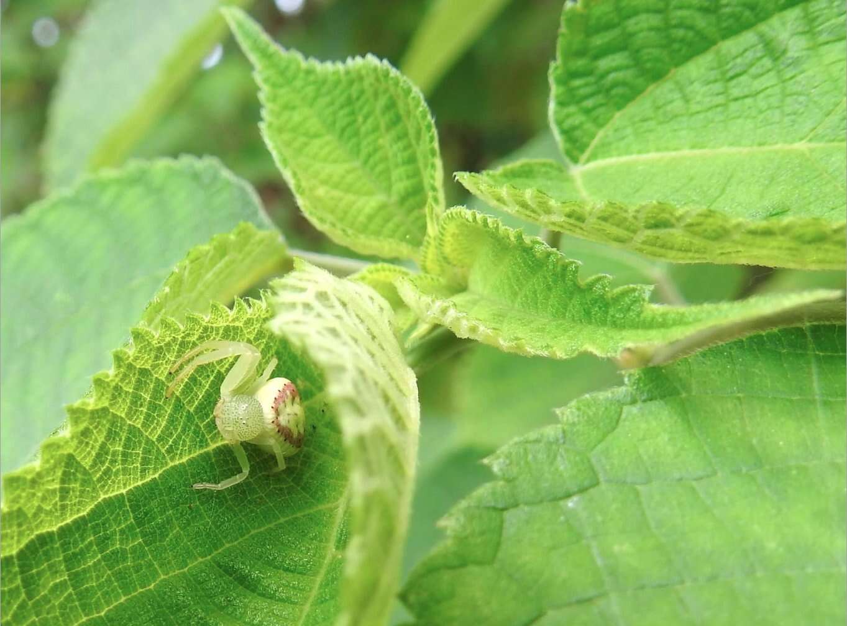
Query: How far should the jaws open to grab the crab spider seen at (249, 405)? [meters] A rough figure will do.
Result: 0.01 metres
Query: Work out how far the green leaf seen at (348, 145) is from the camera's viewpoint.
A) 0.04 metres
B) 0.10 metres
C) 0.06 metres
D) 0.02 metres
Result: B) 0.10 metres
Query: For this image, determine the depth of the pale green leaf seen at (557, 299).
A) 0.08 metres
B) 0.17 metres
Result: A) 0.08 metres
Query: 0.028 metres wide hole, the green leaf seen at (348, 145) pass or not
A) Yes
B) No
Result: A) Yes
